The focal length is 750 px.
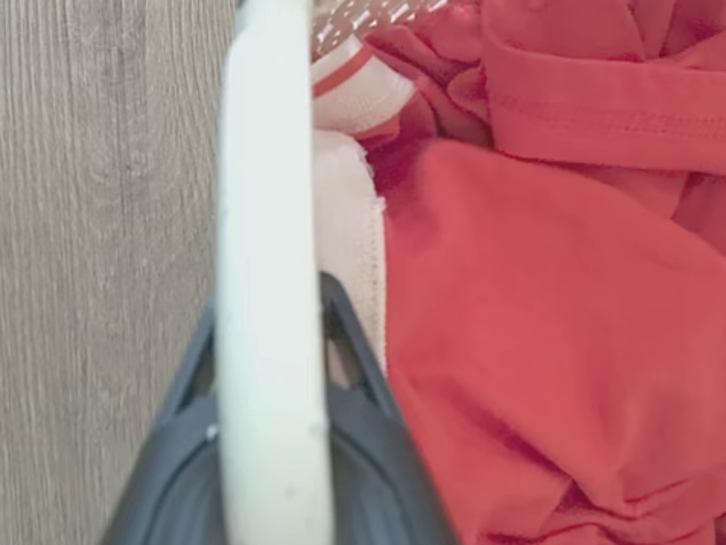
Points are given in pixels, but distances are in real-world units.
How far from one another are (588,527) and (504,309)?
2.42 inches

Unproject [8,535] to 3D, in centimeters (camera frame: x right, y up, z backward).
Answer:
(-16.8, -12.4, -34.7)

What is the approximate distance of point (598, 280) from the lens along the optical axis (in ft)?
0.63

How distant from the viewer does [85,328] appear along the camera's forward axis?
35.9 centimetres

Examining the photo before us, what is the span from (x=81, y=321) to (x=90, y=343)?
0.038 feet

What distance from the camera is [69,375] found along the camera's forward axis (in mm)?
356

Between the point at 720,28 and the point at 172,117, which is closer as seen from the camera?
the point at 720,28

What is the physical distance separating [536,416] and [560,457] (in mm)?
11

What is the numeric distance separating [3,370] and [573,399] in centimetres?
27.3

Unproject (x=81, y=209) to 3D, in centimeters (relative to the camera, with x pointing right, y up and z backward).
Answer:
(-14.2, 3.2, -35.9)

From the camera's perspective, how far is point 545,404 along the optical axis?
187 millimetres

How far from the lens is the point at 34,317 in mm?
351

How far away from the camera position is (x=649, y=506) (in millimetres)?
203

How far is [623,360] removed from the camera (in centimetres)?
19.2

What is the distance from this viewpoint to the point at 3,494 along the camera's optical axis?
0.35 metres

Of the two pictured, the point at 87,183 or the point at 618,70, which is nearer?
the point at 618,70

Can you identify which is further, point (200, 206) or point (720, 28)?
point (200, 206)
